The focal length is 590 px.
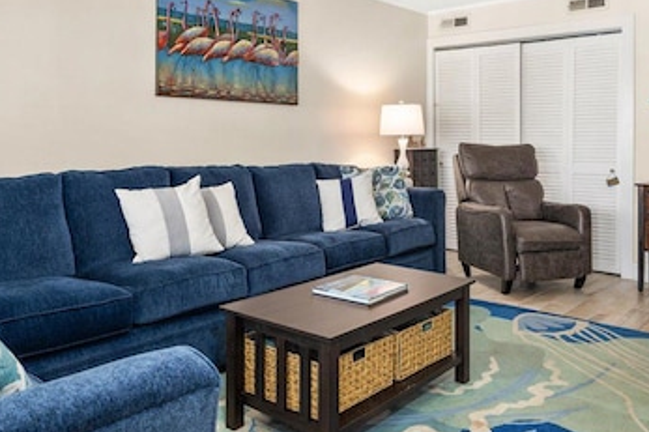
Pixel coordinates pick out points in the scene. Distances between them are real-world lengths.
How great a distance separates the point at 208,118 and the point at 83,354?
2.00 metres

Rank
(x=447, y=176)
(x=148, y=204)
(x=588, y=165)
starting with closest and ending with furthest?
(x=148, y=204), (x=588, y=165), (x=447, y=176)

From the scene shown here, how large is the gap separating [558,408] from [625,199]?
9.53 feet

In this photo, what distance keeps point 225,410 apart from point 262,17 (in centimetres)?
283

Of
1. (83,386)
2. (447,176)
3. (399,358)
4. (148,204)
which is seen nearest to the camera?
(83,386)

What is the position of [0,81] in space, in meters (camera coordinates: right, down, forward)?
(-1.69, -0.71, 3.08)

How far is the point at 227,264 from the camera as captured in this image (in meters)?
3.03

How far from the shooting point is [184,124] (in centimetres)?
394

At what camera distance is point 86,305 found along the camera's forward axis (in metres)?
2.47

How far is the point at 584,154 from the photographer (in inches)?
199

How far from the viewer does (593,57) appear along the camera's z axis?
4.90m

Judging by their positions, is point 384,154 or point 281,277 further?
point 384,154

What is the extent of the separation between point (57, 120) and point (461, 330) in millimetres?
2437

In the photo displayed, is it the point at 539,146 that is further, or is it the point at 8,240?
the point at 539,146

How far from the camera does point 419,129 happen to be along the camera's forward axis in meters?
5.12

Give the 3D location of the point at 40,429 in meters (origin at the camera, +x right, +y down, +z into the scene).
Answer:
(-0.39, 0.29, 0.86)

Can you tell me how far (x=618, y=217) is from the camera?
4.92 m

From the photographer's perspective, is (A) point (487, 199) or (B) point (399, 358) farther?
(A) point (487, 199)

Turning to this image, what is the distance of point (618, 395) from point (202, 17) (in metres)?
3.24

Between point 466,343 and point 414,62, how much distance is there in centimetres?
372

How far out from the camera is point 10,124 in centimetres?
315

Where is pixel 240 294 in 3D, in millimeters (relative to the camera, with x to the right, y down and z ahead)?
(-417, 380, 3033)

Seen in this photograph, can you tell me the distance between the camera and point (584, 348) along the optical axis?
323cm
